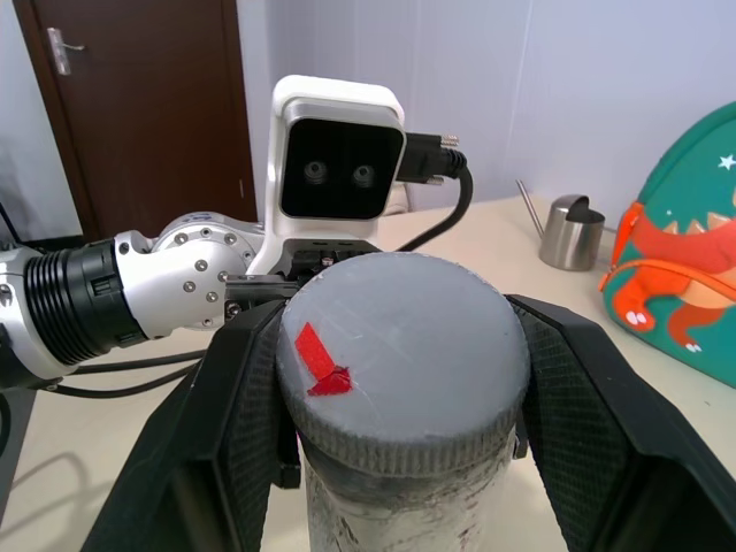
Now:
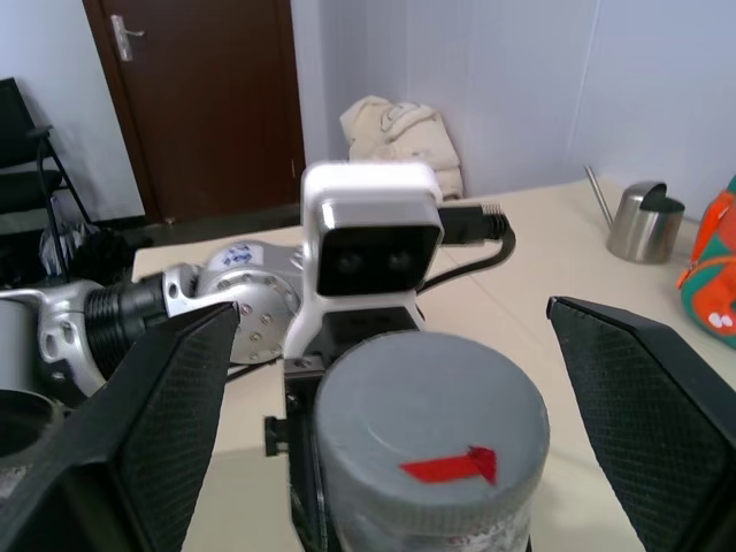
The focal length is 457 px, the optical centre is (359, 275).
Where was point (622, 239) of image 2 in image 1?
[552, 248]
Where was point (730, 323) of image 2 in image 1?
[644, 320]
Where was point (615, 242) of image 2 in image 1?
[546, 251]
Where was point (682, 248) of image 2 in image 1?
[604, 256]
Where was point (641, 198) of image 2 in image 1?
[566, 209]
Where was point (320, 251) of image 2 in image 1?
moved
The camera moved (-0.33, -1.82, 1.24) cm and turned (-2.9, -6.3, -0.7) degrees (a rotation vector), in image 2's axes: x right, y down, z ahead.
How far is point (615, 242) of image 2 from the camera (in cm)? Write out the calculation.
Same point in image 1: (546, 251)
Lens distortion: small
With the camera's turn undone = (546, 251) rotated by (2.9, 6.3, 0.7) degrees = (609, 229)
Shift in y = 229 - 242 = -13 px
Pixels from centre = 229 - 275 = -46 px
Depth = (focal length * move down - pixels from centre * move ahead) / shift = (457 * (-1.82) - (-46) * 1.24) / (-13) = (-831.74 - (-57.04)) / (-13) = -774.7 / (-13) = 59.6 cm
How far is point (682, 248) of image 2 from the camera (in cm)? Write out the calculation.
Same point in image 1: (604, 256)
Lens distortion: small
With the camera's turn undone = (604, 256) rotated by (2.9, 6.3, 0.7) degrees = (674, 234)
Shift in y = 234 - 248 = -14 px
Pixels from centre = 234 - 275 = -41 px
Depth = (focal length * move down - pixels from centre * move ahead) / shift = (457 * (-1.82) - (-41) * 1.24) / (-14) = (-831.74 - (-50.84)) / (-14) = -780.9 / (-14) = 55.8 cm
